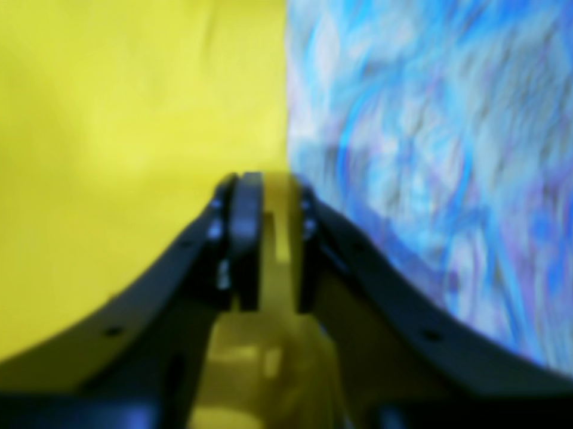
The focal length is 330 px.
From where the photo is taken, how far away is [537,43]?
22.1 cm

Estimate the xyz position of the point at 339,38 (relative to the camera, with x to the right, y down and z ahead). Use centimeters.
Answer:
(3.0, -10.1, 18.9)

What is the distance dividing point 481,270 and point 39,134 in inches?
10.37

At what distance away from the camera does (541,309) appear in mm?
224

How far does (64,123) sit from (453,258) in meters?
0.23

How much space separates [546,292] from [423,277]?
0.09m

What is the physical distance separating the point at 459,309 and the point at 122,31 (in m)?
0.25

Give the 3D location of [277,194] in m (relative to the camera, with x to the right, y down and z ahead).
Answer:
(-0.005, -0.011, 0.182)

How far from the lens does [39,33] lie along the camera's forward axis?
0.15 m

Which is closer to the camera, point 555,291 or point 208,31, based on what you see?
point 208,31

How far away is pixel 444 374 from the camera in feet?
0.16

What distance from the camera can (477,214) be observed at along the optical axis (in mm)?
212

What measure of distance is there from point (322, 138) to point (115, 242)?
12.5cm

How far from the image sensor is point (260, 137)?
180 mm

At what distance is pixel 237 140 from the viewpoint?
177 millimetres

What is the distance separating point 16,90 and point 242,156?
0.374 ft

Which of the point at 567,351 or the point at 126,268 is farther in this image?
the point at 567,351

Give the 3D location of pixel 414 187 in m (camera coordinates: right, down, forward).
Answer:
(0.077, -0.016, 0.202)

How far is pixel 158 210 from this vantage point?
0.17 meters

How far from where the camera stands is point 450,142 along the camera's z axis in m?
0.21

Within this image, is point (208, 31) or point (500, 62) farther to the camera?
point (500, 62)
